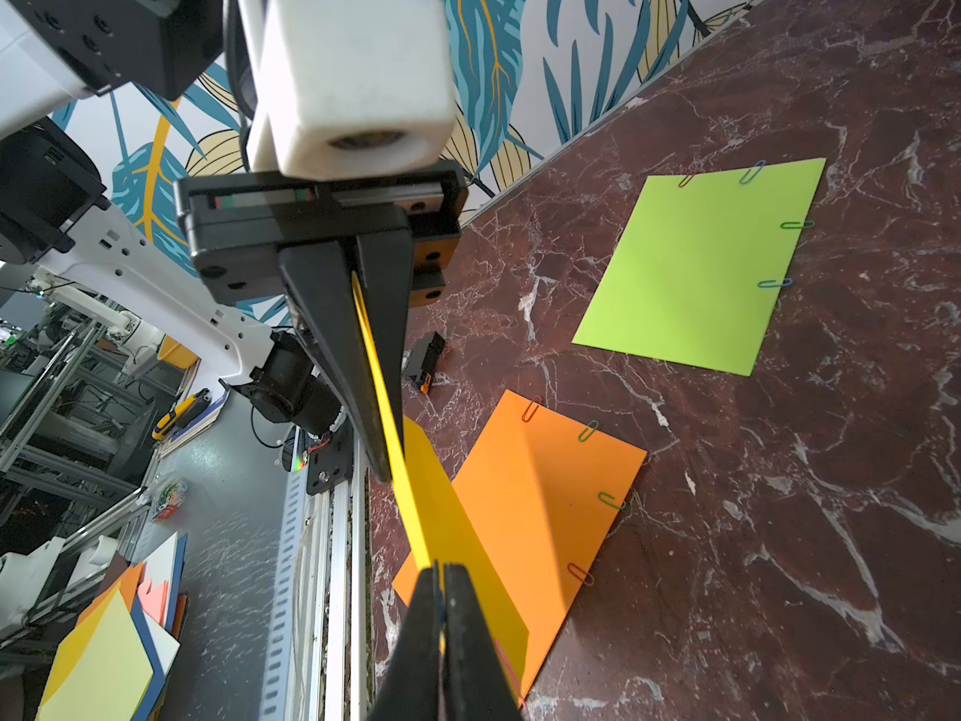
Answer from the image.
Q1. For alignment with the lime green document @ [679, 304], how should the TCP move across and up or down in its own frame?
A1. Right by 213 mm / down by 37 mm

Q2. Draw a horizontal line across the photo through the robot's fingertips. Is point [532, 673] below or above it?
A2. Below

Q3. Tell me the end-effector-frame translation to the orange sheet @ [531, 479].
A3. Right by 79 mm / down by 164 mm / forward by 213 mm

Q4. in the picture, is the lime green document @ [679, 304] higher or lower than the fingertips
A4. Higher

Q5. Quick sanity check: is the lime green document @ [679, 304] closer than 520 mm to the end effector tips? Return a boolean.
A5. True

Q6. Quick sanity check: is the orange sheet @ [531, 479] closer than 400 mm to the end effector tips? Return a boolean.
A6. True

